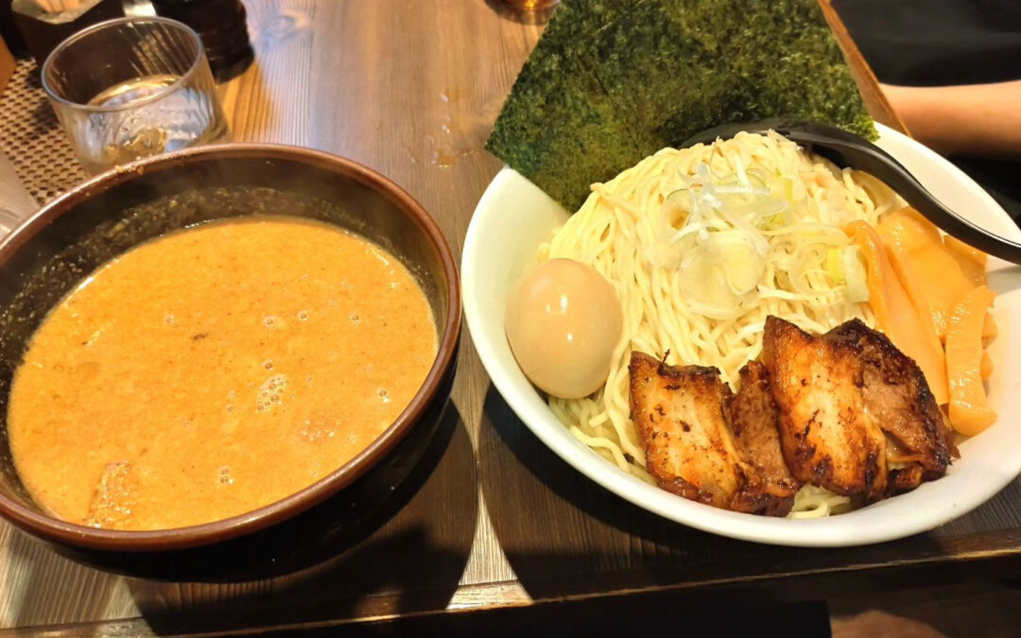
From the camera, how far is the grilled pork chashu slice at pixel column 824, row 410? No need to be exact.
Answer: That's 0.31 metres.
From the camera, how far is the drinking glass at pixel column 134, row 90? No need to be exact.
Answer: That's 0.46 metres.
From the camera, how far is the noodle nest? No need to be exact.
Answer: That's 0.37 metres.
